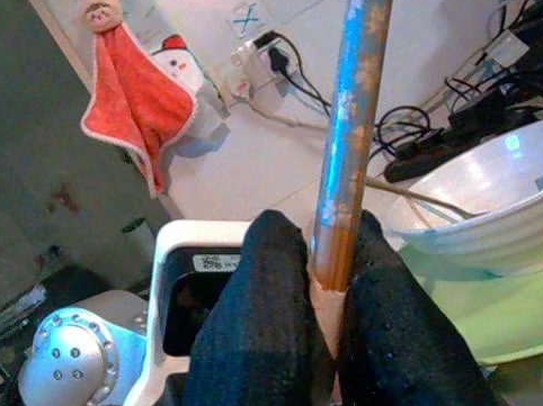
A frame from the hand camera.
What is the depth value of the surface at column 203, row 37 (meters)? 0.807 m
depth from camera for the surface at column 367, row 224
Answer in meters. 0.087 m
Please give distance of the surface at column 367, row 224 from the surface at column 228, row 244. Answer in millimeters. 105 mm
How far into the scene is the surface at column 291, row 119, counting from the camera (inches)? 33.0 in
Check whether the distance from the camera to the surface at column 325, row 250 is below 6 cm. no
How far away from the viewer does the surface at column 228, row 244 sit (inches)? 7.3 in
